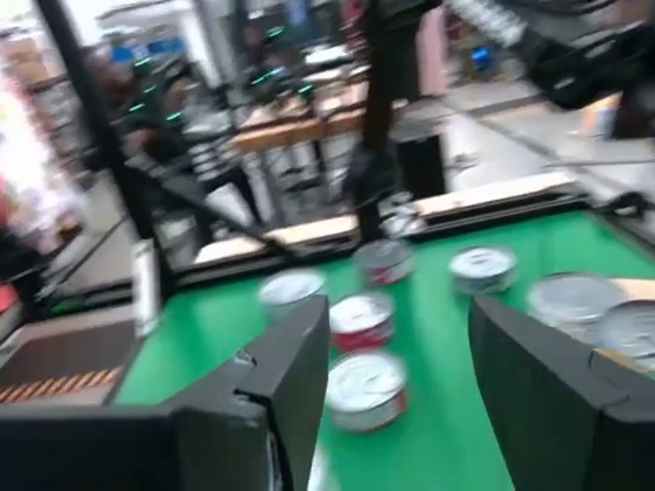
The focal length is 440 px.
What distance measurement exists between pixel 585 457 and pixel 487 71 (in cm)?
611.6

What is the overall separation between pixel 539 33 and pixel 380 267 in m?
0.373

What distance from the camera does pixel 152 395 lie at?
0.556 meters

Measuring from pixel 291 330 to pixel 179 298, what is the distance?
2.426 feet

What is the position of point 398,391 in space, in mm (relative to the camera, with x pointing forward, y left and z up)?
(429, -69, -142)

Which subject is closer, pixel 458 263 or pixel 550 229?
pixel 458 263

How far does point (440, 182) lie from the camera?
8.974 feet

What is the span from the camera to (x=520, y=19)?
380mm

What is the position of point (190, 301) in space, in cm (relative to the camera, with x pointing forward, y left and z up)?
(76.0, 22.8, -9.4)

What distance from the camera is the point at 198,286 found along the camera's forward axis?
0.799 m

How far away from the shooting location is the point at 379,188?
0.716 metres

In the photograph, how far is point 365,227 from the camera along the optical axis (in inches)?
29.51

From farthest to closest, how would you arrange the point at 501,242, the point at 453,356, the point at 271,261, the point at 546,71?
the point at 271,261 → the point at 501,242 → the point at 453,356 → the point at 546,71

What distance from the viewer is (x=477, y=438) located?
0.395 m

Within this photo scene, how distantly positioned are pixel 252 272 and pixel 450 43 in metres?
5.420

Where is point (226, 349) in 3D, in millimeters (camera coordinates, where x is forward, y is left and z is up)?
(612, 136, -141)

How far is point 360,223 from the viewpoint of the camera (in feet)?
2.459

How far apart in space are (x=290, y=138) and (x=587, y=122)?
3.316 meters

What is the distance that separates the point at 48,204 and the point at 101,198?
0.932 meters

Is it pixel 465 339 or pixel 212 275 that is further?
pixel 212 275

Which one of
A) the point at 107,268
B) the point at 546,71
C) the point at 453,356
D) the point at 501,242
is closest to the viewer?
the point at 546,71

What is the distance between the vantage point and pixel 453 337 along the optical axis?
528 mm

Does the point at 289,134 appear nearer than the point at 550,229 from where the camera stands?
No
